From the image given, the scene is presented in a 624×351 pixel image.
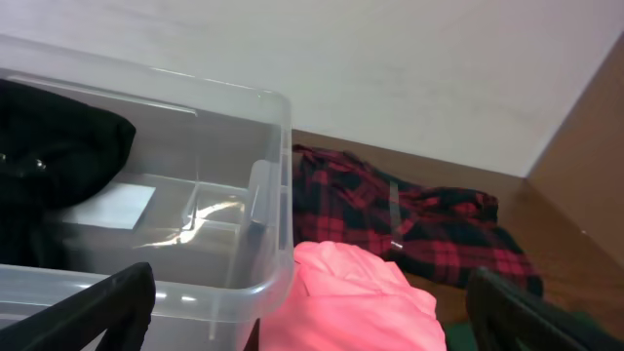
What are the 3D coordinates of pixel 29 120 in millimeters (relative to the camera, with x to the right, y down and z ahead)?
(-232, -45, 260)

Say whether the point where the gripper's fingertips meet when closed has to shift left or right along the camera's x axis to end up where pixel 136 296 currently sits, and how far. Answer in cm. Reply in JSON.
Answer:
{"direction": "left", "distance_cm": 4.8}

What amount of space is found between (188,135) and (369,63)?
0.357m

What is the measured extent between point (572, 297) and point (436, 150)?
344 millimetres

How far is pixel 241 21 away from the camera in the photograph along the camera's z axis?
53.0cm

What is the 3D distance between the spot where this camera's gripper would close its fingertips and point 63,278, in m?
0.113

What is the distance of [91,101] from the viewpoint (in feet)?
1.131

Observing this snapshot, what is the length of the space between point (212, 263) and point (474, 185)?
0.506m

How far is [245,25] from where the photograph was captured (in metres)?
0.534

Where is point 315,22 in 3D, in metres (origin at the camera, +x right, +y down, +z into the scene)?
(0.011, -0.257, 0.536)

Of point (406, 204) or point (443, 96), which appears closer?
point (406, 204)

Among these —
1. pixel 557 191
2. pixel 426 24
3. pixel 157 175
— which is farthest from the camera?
pixel 557 191

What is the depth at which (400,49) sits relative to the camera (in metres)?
0.562

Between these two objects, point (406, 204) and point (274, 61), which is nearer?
point (406, 204)

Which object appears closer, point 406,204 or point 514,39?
point 406,204

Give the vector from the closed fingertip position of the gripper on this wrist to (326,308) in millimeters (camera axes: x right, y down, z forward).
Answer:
(13, 68, 148)

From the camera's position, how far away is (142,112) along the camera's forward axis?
0.352 meters

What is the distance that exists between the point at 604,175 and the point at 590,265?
18.4 centimetres

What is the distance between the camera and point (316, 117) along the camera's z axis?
0.614 meters

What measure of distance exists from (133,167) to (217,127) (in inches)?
4.77

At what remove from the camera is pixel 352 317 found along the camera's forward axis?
24.2cm

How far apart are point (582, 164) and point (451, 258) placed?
44.5cm

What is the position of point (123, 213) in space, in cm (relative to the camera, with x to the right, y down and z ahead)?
(-18.7, 3.9, 31.7)

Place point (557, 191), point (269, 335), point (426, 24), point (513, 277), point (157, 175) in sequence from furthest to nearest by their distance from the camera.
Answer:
1. point (557, 191)
2. point (426, 24)
3. point (157, 175)
4. point (513, 277)
5. point (269, 335)

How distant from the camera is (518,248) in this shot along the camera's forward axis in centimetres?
37.8

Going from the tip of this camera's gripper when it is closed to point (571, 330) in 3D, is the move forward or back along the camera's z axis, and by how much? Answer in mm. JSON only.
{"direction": "back", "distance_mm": 36}

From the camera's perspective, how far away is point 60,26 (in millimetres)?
522
